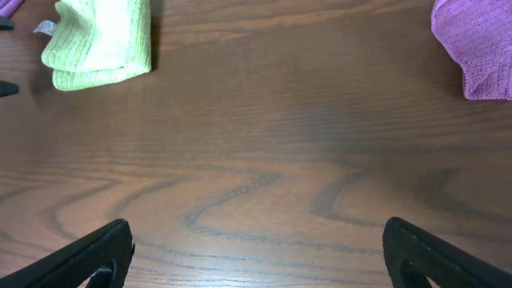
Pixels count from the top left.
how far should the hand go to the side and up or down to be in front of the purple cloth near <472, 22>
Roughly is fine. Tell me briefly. Roughly 8 in to the right and 3 in up.
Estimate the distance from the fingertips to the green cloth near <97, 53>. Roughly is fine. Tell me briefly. 14 in from the fingertips.
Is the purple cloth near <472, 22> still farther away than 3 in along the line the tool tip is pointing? Yep.
